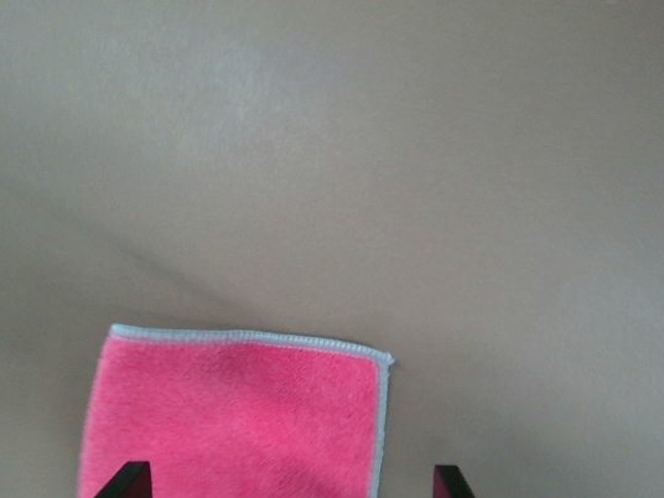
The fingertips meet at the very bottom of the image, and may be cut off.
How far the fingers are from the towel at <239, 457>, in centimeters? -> 7.4 centimeters from the fingertips.
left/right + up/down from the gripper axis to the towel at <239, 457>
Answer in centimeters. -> It's 3.1 centimeters left and 2.3 centimeters down in the gripper's frame.
